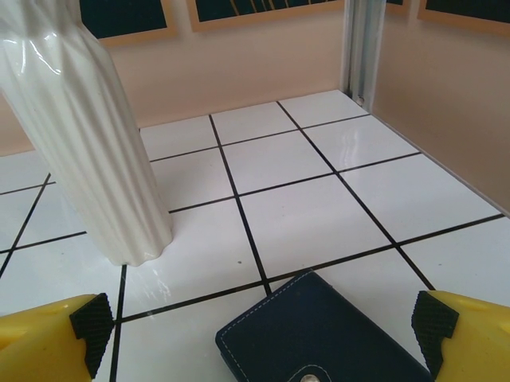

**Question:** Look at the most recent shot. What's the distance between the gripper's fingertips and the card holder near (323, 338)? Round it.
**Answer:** 9 centimetres

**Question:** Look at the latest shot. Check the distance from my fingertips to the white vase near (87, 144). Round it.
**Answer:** 14 centimetres

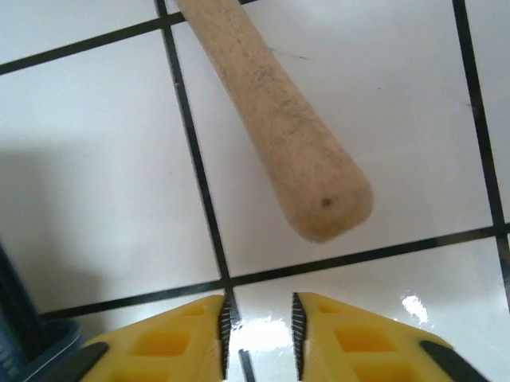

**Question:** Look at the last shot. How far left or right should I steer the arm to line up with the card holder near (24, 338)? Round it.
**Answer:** left by 8 centimetres

